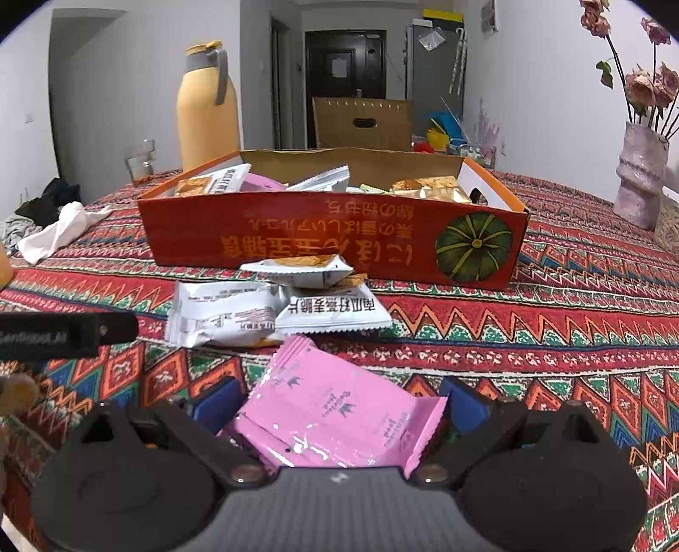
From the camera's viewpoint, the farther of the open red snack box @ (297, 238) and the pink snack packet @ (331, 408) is the open red snack box.
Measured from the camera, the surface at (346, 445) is 102 mm away.
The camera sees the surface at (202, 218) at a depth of 227 mm.
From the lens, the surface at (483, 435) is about 69 mm away.
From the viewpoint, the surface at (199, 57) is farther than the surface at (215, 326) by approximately 270 mm.
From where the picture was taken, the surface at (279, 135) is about 3290 mm away.
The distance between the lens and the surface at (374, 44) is 3333 mm.
